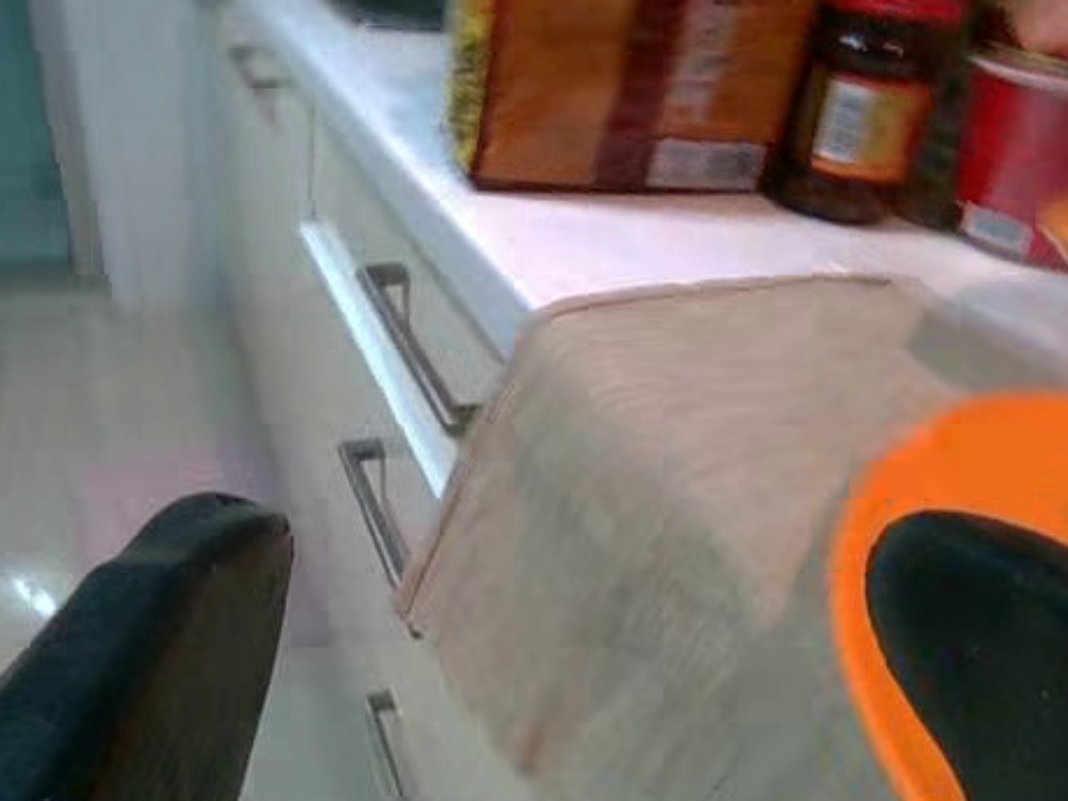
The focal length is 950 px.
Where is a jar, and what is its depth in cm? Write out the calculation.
Position in the image: (883, 40)
Opposite edges: (808, 82), (924, 116)
Span in pixels = √((924 - 808)² + (116 - 82)²) = 121 px
Actual span ≈ 5.9 cm
Distance = focal length × actual span / span in pixels = 950 × 5.9 / 121 = 46.3 cm
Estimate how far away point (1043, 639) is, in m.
0.076
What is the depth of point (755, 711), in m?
0.234
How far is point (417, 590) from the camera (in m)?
0.403
